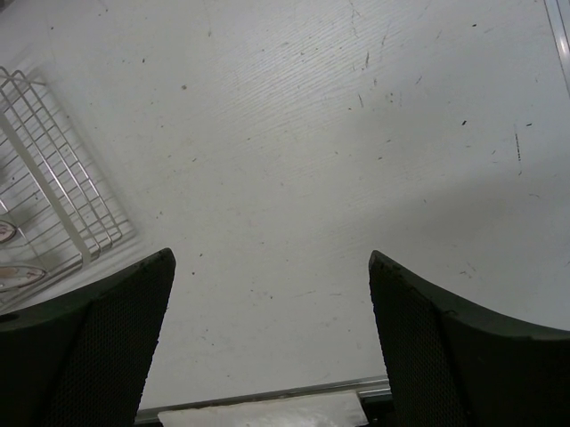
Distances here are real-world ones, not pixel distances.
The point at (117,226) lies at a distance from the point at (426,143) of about 19 inches.
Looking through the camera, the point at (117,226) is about 22 inches away.
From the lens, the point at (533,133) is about 14 inches away.
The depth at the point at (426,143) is 16 inches.
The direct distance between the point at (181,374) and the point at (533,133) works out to 25 inches.
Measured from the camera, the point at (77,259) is 24 inches away.
